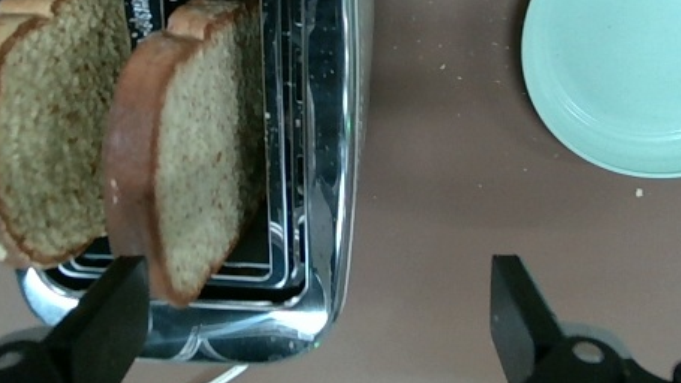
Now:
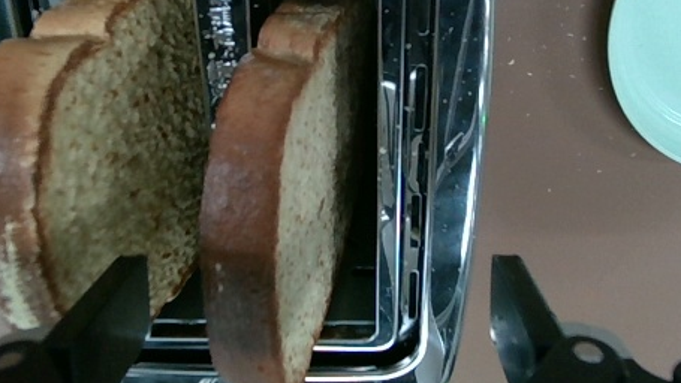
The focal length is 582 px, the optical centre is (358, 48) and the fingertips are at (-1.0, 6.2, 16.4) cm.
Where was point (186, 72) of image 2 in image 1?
[125, 51]
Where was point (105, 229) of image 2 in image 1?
[44, 163]
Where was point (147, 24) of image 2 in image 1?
[89, 10]
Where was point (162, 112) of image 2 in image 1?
[101, 81]
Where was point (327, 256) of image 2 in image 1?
[229, 203]
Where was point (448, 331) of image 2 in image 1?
[330, 275]
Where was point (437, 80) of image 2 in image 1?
[306, 60]
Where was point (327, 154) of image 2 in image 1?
[225, 117]
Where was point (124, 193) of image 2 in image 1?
[63, 138]
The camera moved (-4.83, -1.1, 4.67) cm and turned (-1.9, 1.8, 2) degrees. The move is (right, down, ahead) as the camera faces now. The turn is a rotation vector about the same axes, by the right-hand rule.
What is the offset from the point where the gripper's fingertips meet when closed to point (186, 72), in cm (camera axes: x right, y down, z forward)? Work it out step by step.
Same point in image 1: (125, 51)
Lens distortion: small
With the camera's turn undone = (125, 51) rotated by (1.9, -1.8, -2) degrees = (103, 40)
Shift in x = 103 - 186 = -83 px
Pixels from centre = 103 - 358 = -255 px
Depth = (focal length * move right - pixels from centre * move ahead) / shift = (582 * (-4.83) - (-255) * 4.67) / (-83) = (-2811.06 - (-1190.85)) / (-83) = -1620.21 / (-83) = 19.5 cm
Right of the camera = (x - centre x) * depth / focal length = (186 - 358) * 19.5 / 582 = -5.8 cm
Down from the camera = (y - centre y) * depth / focal length = (72 - 48) * 19.5 / 582 = 0.8 cm
Offset = (right, down, depth) - fingertips = (-5.8, 0.8, 19.5) - (-1.0, 6.2, 16.4) = (-4.8, -5.4, 3.1) cm
Between the fingers? no
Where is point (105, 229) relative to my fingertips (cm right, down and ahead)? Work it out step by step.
Same point in image 1: (44, 163)
Lens distortion: small
With the camera's turn undone = (44, 163) rotated by (1.9, -1.8, -2) degrees = (26, 156)
Shift in x = 26 - 105 = -79 px
Pixels from centre = 26 - 358 = -332 px
Depth = (focal length * move right - pixels from centre * move ahead) / shift = (582 * (-4.83) - (-332) * 4.67) / (-79) = (-2811.06 - (-1550.44)) / (-79) = -1260.62 / (-79) = 16.0 cm
Right of the camera = (x - centre x) * depth / focal length = (105 - 358) * 16.0 / 582 = -7.0 cm
Down from the camera = (y - centre y) * depth / focal length = (229 - 48) * 16.0 / 582 = 5.0 cm
Offset = (right, down, depth) - fingertips = (-7.0, 5.0, 16.0) - (-1.0, 6.2, 16.4) = (-6.0, -1.2, -0.4) cm
Between the fingers? no
